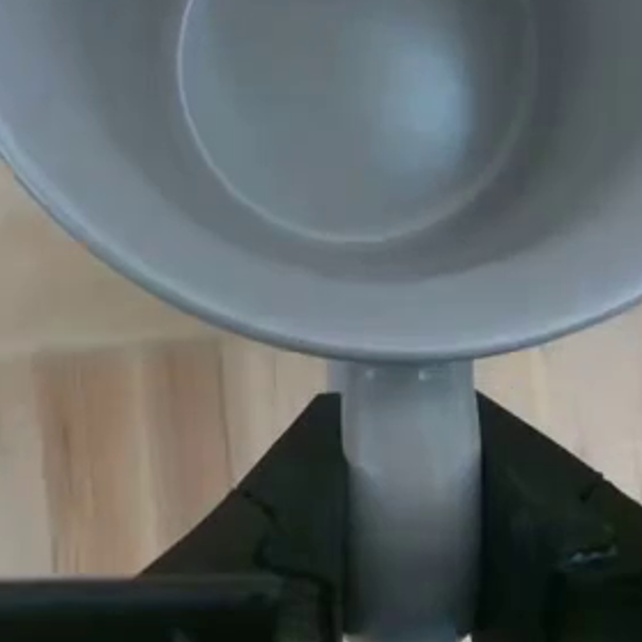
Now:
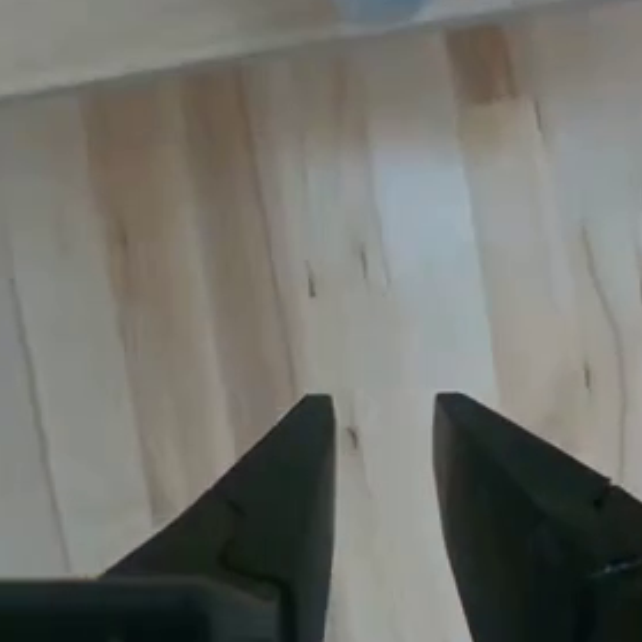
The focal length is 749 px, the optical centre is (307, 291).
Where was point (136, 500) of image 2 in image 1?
out of view
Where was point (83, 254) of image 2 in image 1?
[17, 452]
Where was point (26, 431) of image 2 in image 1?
out of view
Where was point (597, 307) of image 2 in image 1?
hidden
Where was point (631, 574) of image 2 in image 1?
on the gripper
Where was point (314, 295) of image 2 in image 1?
hidden
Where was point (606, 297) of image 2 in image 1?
hidden
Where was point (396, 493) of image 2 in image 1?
out of view
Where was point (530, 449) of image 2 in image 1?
on the gripper
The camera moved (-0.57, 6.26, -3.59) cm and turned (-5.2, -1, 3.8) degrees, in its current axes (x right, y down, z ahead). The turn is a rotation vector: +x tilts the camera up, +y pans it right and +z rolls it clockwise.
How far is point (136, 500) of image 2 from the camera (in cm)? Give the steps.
Match in image 1: out of view, so can't triangulate
Estimated depth: about 35.7 cm
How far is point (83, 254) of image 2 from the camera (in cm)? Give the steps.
Match in image 1: (17, 452)
Lens distortion: small
With the camera's turn undone = (17, 452) rotated by (5.2, 1, -3.8) degrees = (45, 399)
Parallax in y = 399 - 254 = 145 px
Pixels from centre = 399 - 291 = 108 px
Depth = (focal length * move down - pixels from centre * move ahead) / parallax = (749 * 6.26 - 108 * (-3.59)) / 145 = (4688.74 - (-387.72)) / 145 = 5076.46 / 145 = 35.0 cm
